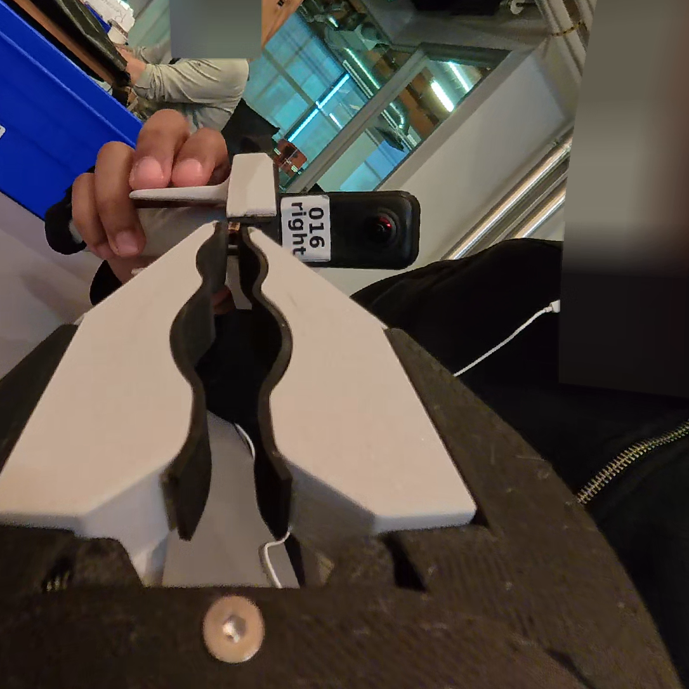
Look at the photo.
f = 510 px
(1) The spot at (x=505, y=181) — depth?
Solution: 3.439 m.
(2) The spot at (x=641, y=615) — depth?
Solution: 0.067 m.
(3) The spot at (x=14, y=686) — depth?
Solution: 0.045 m.
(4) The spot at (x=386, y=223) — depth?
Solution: 0.293 m.
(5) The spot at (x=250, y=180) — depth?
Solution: 0.167 m.
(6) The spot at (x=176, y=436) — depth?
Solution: 0.073 m.
